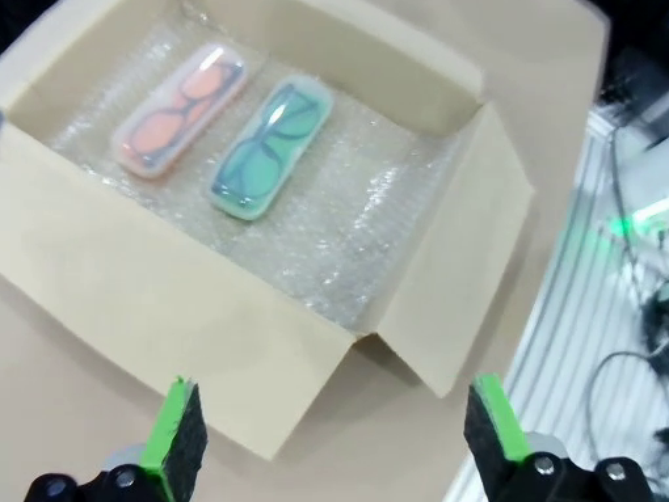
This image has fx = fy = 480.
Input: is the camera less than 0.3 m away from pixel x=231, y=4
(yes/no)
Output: No.
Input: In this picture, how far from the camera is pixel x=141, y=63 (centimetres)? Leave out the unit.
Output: 45.5
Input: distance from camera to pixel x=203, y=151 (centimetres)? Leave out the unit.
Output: 44.3
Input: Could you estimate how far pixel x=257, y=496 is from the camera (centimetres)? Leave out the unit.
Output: 36.5
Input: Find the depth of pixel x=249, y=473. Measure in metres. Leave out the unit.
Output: 0.370
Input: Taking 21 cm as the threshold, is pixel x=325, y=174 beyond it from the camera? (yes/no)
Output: Yes.
